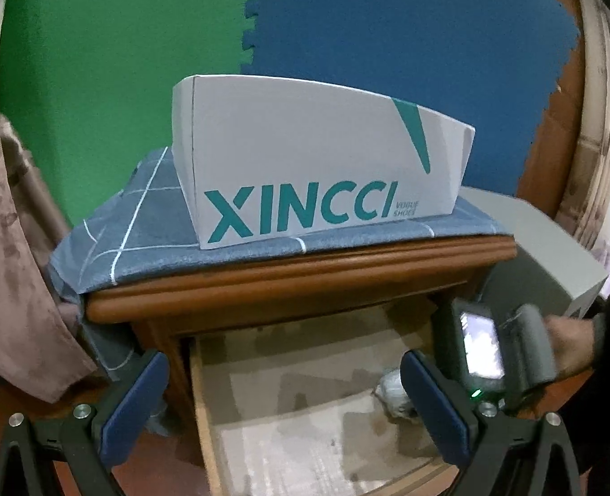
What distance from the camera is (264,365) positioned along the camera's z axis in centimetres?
34.6

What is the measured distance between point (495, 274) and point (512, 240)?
0.154 meters

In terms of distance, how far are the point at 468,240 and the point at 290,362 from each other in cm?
27.3

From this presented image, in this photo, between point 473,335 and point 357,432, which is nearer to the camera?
point 473,335

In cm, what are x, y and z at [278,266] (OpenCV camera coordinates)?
(-1.7, 1.2, 17.9)

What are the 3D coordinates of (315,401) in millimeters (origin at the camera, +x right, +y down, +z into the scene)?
(16, 193, 311)

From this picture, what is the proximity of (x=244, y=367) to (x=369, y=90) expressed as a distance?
593 mm

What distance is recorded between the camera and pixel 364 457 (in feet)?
0.825

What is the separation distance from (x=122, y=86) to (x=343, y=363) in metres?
0.647

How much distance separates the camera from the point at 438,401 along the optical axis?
7.4cm

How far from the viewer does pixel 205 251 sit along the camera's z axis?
0.170 metres

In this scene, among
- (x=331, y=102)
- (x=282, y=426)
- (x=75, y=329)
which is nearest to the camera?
(x=331, y=102)

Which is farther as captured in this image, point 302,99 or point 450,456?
point 302,99

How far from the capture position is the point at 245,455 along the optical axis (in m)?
0.238

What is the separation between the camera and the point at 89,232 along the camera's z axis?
1.268 ft

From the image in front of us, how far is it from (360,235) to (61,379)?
25.77 inches

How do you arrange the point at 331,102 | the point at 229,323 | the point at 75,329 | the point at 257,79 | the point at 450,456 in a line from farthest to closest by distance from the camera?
the point at 75,329 > the point at 229,323 > the point at 331,102 > the point at 257,79 > the point at 450,456

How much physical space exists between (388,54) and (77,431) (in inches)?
27.68

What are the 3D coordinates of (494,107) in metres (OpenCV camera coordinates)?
(0.564, -0.425, 0.598)

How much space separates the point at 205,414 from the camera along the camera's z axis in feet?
0.709

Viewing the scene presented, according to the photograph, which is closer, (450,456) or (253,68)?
(450,456)

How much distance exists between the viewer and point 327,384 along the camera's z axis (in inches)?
13.14

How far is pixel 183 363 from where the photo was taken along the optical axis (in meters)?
0.259
